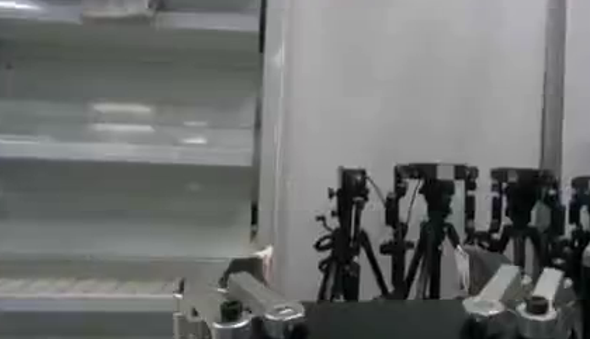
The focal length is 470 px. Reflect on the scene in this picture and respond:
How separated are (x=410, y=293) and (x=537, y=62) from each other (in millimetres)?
1120

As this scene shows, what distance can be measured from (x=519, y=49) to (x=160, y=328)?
1666 mm

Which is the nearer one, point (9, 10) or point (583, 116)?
point (9, 10)

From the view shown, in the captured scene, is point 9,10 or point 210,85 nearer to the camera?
point 9,10

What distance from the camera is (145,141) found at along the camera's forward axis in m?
1.62

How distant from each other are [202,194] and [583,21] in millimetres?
1645

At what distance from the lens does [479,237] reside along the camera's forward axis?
146.2 centimetres

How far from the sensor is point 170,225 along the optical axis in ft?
5.18

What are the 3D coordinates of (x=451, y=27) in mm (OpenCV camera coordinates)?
(621, -563, 1774)

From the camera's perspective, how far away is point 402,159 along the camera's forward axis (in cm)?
177.1

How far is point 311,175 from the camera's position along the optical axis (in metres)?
1.75

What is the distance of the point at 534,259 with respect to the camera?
4.423 ft

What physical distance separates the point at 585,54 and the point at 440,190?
1038 millimetres

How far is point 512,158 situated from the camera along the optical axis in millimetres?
1780

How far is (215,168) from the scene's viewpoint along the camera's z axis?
1.57m

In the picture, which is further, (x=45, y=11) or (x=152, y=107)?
(x=152, y=107)

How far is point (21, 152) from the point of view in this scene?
1.20 m

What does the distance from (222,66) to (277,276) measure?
76.6cm

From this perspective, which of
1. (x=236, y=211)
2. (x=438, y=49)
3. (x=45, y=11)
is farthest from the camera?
(x=438, y=49)

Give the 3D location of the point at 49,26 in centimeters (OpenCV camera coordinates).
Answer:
(-64.4, -38.0, 131.8)

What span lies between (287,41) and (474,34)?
742 mm

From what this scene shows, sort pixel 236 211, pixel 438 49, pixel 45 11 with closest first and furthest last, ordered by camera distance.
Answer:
1. pixel 45 11
2. pixel 236 211
3. pixel 438 49

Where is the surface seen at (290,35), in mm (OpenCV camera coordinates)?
(-15, -501, 1761)
